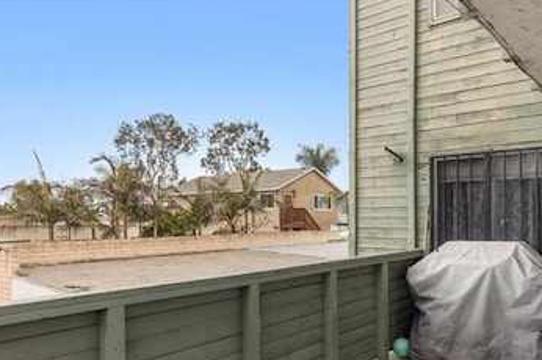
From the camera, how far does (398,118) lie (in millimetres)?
5371

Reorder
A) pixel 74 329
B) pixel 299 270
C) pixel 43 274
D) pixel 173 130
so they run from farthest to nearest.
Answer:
pixel 173 130
pixel 43 274
pixel 299 270
pixel 74 329

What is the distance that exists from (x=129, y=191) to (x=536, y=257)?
14.1 metres

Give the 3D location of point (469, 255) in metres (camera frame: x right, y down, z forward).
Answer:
(1.80, 0.69, 3.95)

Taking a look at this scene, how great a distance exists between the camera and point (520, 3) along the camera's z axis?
7.21 feet

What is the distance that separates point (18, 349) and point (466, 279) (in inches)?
133

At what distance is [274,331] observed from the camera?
10.0ft

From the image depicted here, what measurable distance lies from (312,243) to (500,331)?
1621 centimetres

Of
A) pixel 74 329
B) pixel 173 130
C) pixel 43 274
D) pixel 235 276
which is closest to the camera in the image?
pixel 74 329

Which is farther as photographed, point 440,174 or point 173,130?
point 173,130

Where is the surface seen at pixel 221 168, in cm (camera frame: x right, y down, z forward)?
(-263, -56, 2471)

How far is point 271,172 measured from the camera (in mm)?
29958

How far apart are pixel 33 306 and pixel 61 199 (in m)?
14.3

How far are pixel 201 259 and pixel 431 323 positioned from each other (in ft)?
35.4

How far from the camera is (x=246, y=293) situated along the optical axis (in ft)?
9.28

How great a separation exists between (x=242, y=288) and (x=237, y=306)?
0.11 meters

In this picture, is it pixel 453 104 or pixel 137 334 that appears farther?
pixel 453 104

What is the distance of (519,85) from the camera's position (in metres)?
4.44

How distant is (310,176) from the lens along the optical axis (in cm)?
2820

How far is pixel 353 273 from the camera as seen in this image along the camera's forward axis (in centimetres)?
385

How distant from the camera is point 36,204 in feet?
47.7

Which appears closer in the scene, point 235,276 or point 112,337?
point 112,337

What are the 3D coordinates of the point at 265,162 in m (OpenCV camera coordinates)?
(-0.26, -0.94, 25.47)
